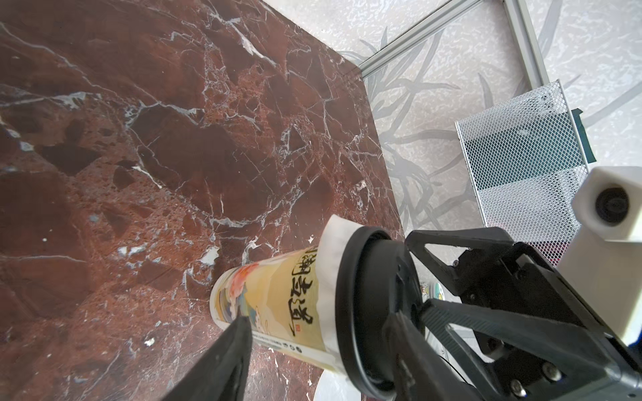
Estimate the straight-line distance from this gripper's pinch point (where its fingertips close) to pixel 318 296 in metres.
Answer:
0.03

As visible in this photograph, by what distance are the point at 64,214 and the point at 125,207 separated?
0.03m

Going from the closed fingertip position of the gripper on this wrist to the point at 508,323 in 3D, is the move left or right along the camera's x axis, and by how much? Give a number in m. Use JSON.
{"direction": "right", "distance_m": 0.101}

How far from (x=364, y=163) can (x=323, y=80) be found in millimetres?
204

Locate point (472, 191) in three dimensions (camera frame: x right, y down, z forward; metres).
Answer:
(0.422, -0.020, 0.621)

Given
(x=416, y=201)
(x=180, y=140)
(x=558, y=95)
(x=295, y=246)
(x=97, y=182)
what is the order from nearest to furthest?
(x=97, y=182) → (x=180, y=140) → (x=295, y=246) → (x=558, y=95) → (x=416, y=201)

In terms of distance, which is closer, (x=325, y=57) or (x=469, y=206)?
(x=325, y=57)

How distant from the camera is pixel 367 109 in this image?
66.8 centimetres

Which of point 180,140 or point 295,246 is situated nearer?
point 180,140

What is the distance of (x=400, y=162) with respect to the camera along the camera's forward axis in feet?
2.38

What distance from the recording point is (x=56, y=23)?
181 mm

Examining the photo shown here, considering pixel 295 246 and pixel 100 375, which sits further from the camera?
pixel 295 246

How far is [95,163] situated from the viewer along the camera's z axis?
0.595 feet

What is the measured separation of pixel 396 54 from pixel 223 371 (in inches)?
31.79

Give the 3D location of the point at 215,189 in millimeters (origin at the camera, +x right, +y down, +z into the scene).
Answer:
(-117, -11, 253)

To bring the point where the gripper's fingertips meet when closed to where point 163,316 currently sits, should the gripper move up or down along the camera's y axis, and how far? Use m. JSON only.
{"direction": "down", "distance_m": 0.043}

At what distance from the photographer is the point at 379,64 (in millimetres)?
701

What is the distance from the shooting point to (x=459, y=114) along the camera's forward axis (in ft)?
2.03

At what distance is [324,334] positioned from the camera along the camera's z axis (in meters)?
0.12

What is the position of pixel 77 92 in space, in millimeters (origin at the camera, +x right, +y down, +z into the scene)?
(-196, -81, 182)

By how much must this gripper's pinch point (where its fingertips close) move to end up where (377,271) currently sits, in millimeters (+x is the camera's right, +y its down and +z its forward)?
(30, -15, 23)

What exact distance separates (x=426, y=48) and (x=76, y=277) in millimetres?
820

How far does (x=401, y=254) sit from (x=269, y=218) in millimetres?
208

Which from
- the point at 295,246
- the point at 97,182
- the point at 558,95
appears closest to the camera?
the point at 97,182

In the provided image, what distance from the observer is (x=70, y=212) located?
165mm

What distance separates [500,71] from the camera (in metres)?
0.56

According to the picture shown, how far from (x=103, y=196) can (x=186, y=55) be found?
0.576 feet
